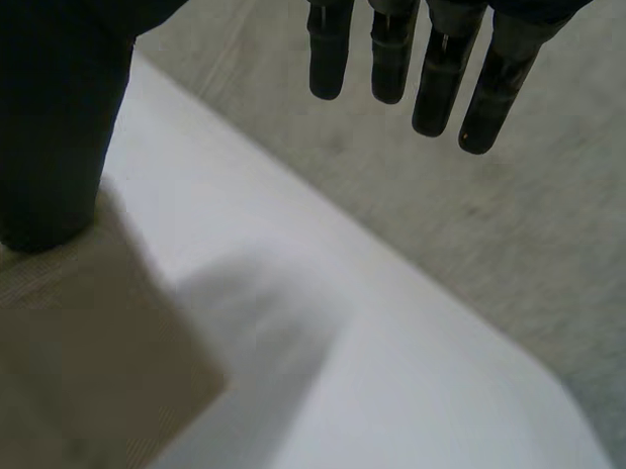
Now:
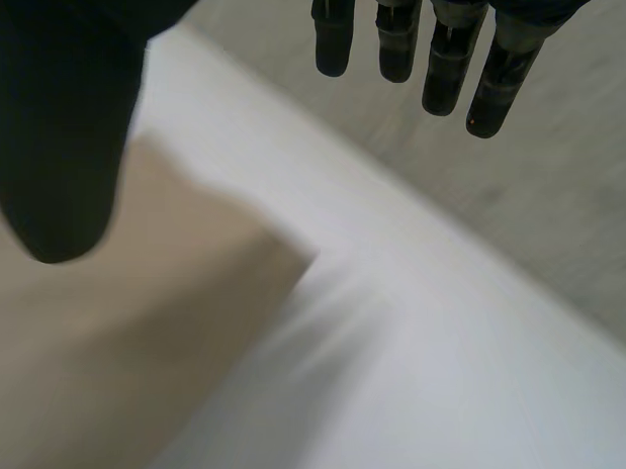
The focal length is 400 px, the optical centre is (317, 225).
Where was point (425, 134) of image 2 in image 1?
[264, 74]
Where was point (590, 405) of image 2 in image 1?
[426, 361]
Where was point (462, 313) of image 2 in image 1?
[291, 267]
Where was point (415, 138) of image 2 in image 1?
[253, 79]
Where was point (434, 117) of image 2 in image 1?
[273, 54]
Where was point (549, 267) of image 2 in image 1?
[394, 223]
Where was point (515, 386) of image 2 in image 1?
[345, 346]
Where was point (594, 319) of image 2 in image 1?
[436, 277]
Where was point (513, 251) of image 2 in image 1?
[358, 206]
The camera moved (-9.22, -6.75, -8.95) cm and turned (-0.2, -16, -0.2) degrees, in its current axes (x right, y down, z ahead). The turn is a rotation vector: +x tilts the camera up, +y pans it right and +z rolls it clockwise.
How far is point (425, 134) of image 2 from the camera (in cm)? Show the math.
Same point in image 1: (264, 74)
Lens distortion: small
Without the rotation = (264, 74) rotated by (0.2, 16, 0.2) degrees = (377, 72)
Shift in y = 72 - 134 = -62 px
Pixels from centre = 72 - 225 = -153 px
Depth = (focal length * move down - pixels from centre * move ahead) / shift = (400 * (-6.75) - (-153) * (-8.95)) / (-62) = (-2700 - 1369.35) / (-62) = -4069.35 / (-62) = 65.6 cm
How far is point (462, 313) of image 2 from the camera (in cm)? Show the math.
Same point in image 1: (291, 267)
Lens distortion: small
Without the rotation = (291, 267) rotated by (0.2, 16, 0.2) degrees = (404, 267)
Shift in x = 404 - 462 = -58 px
Pixels from centre = 404 - 317 = 87 px
Depth = (focal length * move right - pixels from centre * move ahead) / shift = (400 * (-9.22) - 87 * (-8.95)) / (-58) = (-3688 - (-778.65)) / (-58) = -2909.35 / (-58) = 50.2 cm
